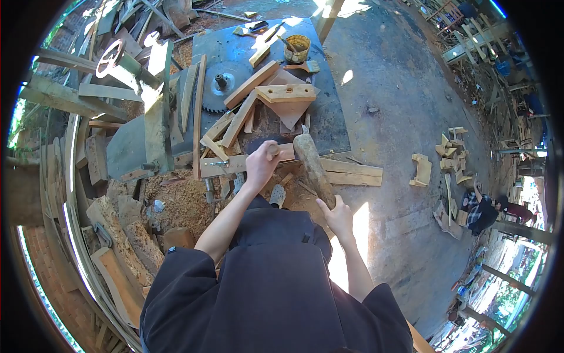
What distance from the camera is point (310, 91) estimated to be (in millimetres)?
653

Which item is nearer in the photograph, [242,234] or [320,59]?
[242,234]

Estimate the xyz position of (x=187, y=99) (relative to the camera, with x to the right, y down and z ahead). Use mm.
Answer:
(-467, -406, 729)

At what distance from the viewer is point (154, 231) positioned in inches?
57.23

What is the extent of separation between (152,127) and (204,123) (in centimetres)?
27.6

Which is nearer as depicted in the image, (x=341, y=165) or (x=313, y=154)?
(x=313, y=154)

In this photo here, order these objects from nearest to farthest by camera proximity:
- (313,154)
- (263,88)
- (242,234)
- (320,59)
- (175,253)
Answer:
(175,253) → (242,234) → (313,154) → (263,88) → (320,59)

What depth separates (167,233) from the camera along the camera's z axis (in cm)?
128.5

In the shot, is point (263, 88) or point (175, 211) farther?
point (175, 211)

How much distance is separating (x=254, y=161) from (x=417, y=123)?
1.963m

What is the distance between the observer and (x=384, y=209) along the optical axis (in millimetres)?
1574

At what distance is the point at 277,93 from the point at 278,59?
0.278 meters

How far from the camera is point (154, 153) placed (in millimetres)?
507

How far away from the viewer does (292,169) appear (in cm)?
150.2

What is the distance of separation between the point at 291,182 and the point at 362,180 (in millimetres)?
635

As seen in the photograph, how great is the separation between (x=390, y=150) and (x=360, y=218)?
0.715 meters

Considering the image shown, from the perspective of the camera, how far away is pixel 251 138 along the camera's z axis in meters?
0.762

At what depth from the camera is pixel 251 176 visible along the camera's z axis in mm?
521

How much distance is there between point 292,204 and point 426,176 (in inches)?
54.18

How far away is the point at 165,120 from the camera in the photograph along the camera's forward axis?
0.523 m

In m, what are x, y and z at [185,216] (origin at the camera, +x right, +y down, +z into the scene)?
(-0.892, 0.307, 1.466)

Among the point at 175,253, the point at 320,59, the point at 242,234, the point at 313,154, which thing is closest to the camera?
the point at 175,253

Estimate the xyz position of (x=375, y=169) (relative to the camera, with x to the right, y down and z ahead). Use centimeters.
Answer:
(86.1, -11.9, 151.3)
